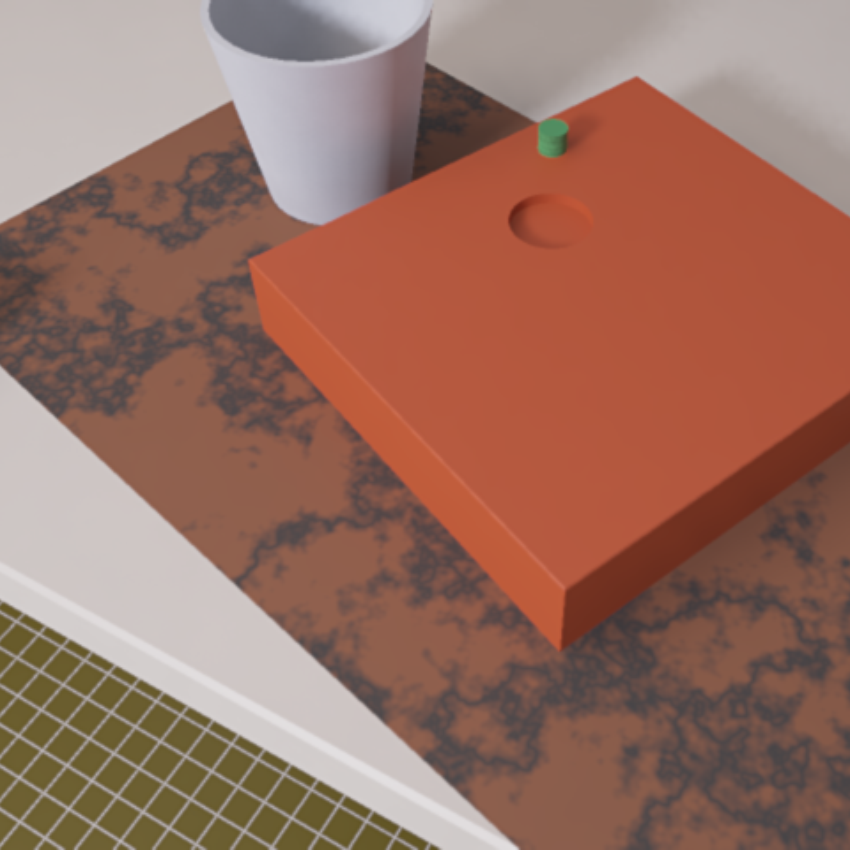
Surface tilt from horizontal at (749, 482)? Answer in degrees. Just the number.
90

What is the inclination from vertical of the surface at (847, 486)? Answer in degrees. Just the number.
90

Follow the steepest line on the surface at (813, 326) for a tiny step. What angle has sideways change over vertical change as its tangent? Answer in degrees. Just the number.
90

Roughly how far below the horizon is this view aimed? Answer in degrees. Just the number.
50

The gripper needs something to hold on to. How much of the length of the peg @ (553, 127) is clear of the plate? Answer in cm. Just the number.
1

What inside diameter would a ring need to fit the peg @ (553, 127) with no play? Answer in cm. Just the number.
1

